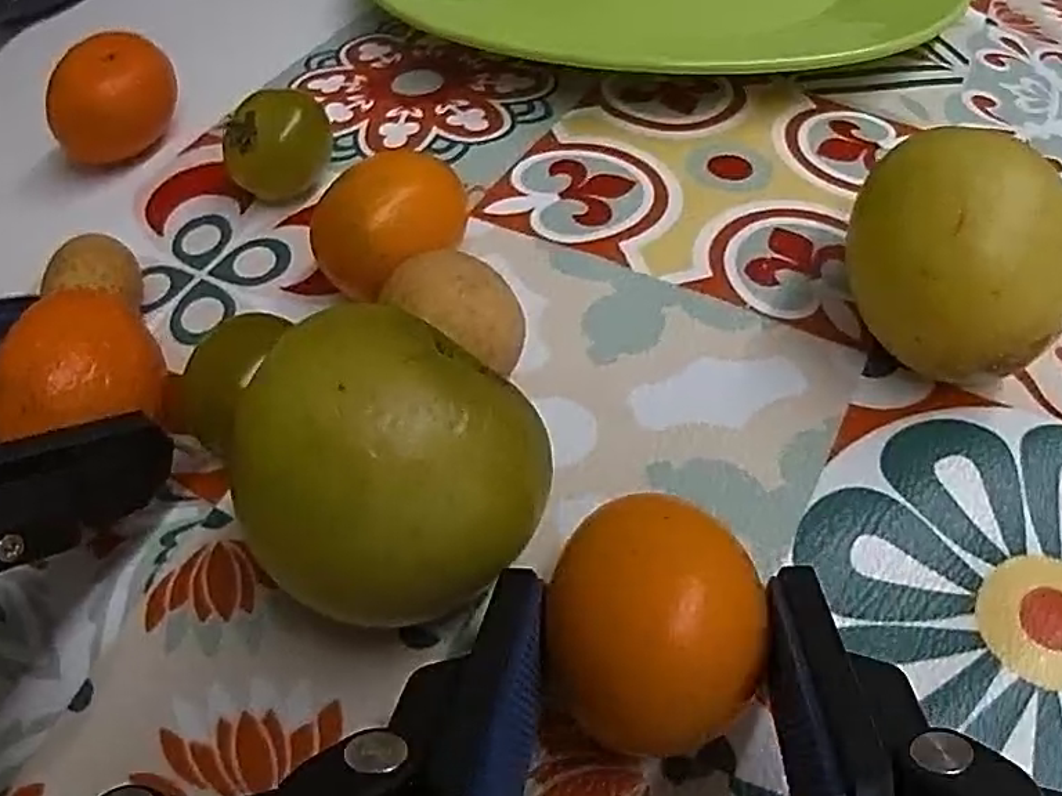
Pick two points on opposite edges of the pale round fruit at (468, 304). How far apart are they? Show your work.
True span ≈ 2.8 cm
Edge pixels: (401, 263), (524, 339)
Apparent span = √((524 - 401)² + (339 - 263)²) = 145 px
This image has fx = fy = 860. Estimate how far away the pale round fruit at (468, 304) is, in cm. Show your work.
Depth = focal length × true span / apparent span = 860 × 2.8 / 145 = 16.6 cm
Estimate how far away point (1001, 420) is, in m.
0.16
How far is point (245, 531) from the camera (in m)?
0.12
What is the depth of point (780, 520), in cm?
14.8
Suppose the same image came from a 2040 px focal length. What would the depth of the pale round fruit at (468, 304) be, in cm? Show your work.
Depth = focal length × true span / apparent span = 2040 × 2.8 / 145 = 39.4 cm
